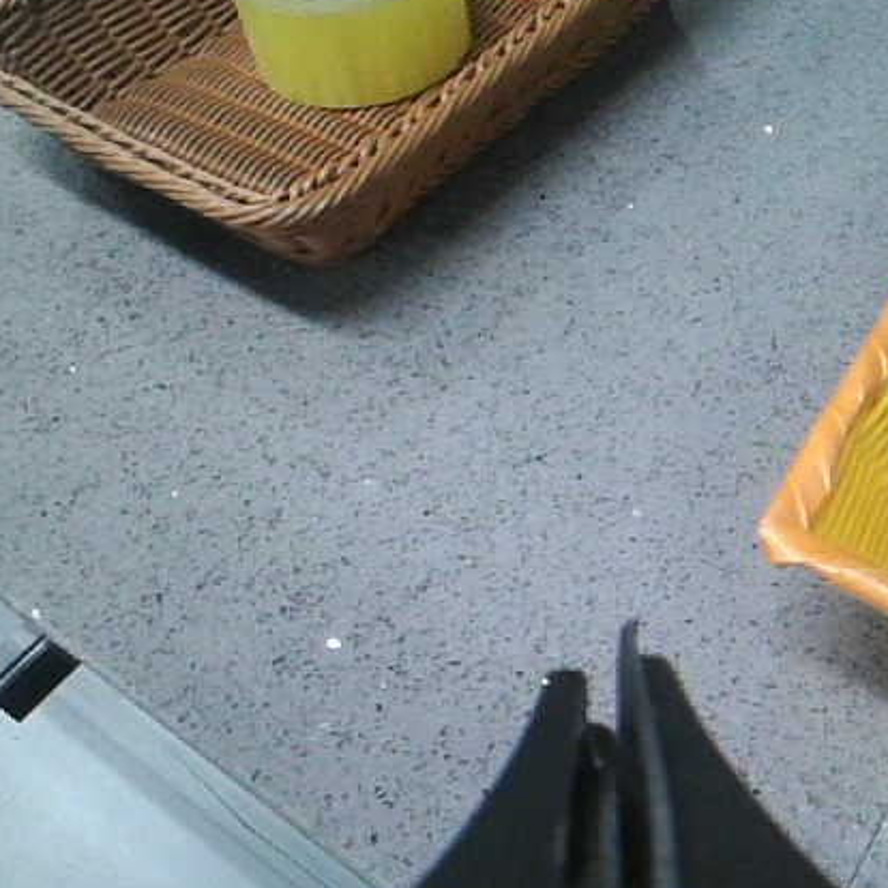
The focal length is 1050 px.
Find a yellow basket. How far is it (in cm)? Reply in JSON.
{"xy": [882, 498], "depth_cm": 32.1}
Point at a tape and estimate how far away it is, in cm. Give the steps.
Pixel: (344, 37)
Edges: (247, 37), (468, 37)
Apparent size = 468 − 247 = 221 px
Real size ≈ 10.4 cm
Depth = focal length × real size ÷ apparent size = 1050 × 10.4 ÷ 221 = 49.4 cm
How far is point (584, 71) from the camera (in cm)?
54.5
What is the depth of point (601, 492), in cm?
38.4
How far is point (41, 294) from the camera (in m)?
0.467
